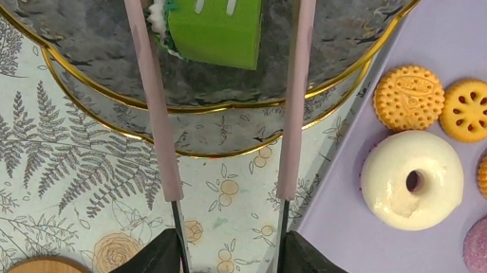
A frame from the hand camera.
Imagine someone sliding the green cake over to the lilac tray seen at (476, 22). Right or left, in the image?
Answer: right
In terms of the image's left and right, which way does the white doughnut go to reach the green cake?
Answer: left
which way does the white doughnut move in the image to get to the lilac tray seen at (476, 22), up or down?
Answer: up
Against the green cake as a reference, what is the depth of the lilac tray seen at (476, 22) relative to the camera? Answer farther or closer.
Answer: farther
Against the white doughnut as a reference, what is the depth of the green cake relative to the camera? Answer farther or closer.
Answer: closer
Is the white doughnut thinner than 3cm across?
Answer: no
